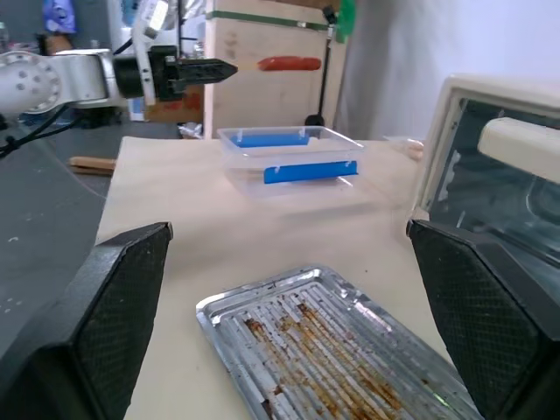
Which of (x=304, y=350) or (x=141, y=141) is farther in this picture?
(x=141, y=141)

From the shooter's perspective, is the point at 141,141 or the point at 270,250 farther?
the point at 141,141

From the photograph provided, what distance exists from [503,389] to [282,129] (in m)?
0.56

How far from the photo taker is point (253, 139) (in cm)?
57.8

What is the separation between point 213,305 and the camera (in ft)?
0.93

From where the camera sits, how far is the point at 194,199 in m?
0.48

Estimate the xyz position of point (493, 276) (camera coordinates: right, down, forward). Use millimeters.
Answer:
(42, 13, 66)

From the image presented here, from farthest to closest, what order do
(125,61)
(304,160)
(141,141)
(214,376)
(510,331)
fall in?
(141,141) > (304,160) > (125,61) > (214,376) > (510,331)

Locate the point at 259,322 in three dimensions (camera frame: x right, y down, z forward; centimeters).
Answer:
(-1.3, 9.0, 27.7)

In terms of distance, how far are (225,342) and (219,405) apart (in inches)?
1.85

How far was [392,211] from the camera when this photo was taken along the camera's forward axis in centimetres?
49.6

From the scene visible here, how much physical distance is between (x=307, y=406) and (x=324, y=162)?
344mm

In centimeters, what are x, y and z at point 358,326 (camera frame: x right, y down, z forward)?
(6.8, 9.5, 27.9)

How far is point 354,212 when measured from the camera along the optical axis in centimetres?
48.4

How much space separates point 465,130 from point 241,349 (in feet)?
0.93

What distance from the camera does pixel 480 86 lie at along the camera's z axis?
0.29m

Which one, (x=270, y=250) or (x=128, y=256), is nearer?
(x=128, y=256)

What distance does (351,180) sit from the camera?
587 mm

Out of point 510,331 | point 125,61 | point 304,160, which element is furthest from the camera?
point 304,160

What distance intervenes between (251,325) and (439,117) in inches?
10.29

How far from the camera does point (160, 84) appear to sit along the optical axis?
1.269 feet

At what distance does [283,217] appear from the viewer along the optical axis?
1.481 ft

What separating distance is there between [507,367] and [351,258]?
0.32 m
